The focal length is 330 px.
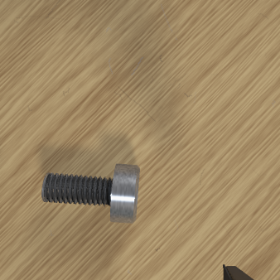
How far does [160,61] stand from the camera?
0.624ft

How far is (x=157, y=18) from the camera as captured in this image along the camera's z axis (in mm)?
190

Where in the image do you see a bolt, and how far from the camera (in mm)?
(98,191), 171 mm

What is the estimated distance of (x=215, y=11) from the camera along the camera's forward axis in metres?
0.19

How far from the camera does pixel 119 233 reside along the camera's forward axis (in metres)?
0.19

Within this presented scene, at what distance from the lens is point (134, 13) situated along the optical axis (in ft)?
0.62

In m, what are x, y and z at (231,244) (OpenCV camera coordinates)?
(0.053, 0.060, 0.192)

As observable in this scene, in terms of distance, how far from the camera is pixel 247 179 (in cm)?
19.1

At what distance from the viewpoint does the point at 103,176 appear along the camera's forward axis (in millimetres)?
192

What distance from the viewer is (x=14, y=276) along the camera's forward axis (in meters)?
0.19
